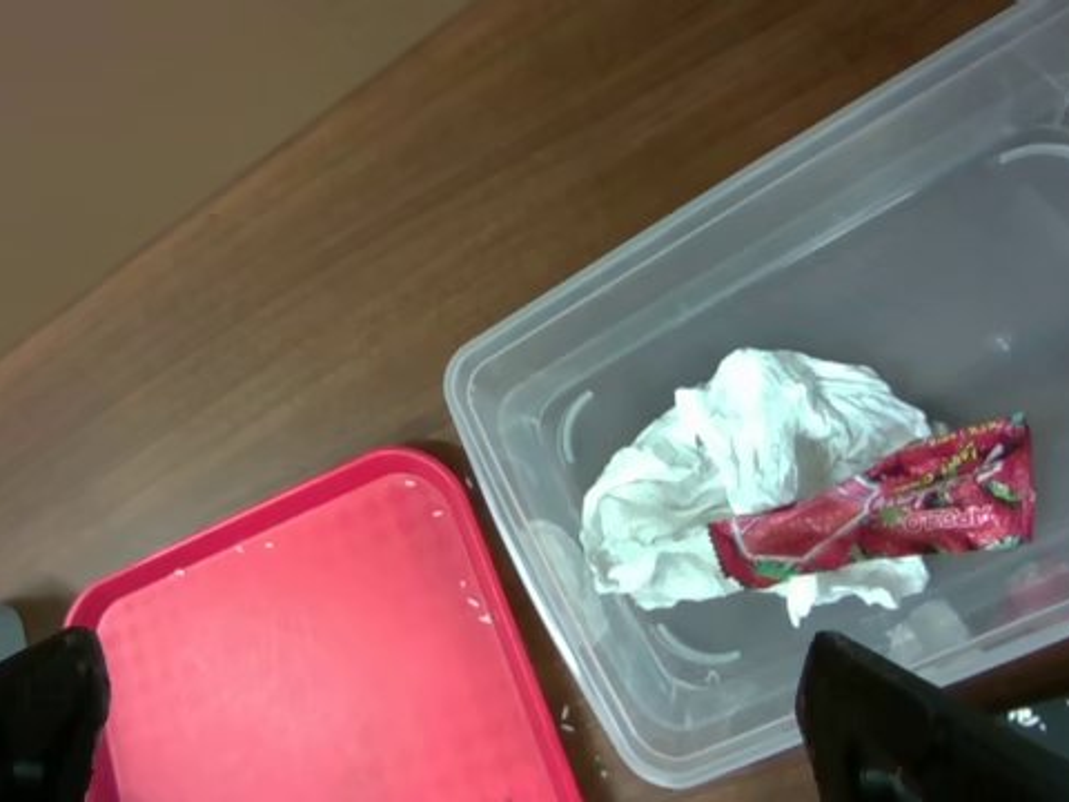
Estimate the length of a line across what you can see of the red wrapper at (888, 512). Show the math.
True size ≈ 13.4 cm
Opposite edges: (718, 555), (1031, 476)
Size in pixels = sqrt((1031 - 718)^2 + (555 - 476)^2) = 323 px
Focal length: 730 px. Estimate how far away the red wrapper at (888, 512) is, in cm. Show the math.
Depth = focal length * true size / size in pixels = 730 * 13.4 / 323 = 30.3 cm
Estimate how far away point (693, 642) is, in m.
0.344
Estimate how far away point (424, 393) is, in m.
0.425
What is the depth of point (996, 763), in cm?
6.2
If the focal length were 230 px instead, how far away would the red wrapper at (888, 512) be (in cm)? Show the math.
Depth = focal length * true size / size in pixels = 230 * 13.4 / 323 = 9.5 cm
